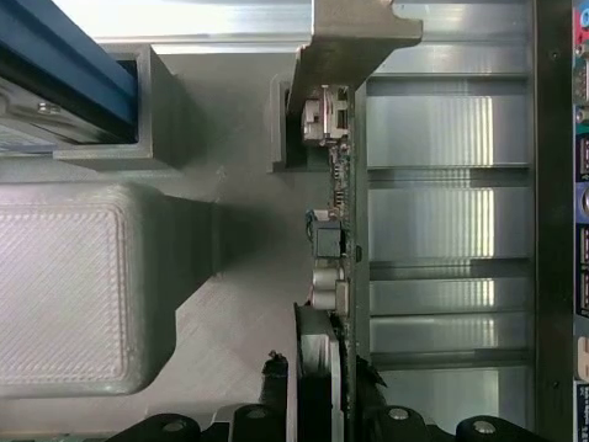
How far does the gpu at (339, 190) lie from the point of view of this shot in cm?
14.0 centimetres
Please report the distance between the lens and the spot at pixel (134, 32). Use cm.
20.6 centimetres
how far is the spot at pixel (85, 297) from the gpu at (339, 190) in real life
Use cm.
9.1 centimetres
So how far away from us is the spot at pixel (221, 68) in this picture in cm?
20.1 centimetres
